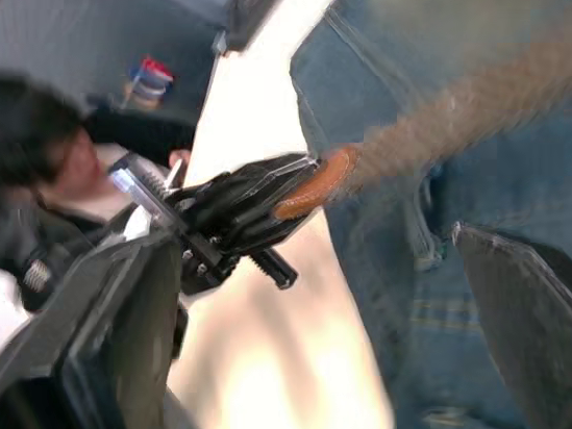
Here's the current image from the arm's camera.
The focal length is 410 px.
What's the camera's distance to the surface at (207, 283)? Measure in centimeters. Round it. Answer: Roughly 22 centimeters.
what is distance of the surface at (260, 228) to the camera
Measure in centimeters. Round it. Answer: The camera is 18 centimeters from the surface at (260, 228).
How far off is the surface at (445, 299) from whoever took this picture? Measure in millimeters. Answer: The surface at (445, 299) sits about 176 millimeters away.
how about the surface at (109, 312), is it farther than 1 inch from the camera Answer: yep
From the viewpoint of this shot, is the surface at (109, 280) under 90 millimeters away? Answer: yep
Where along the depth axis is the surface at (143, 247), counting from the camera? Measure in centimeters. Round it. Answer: That's 8 centimeters.
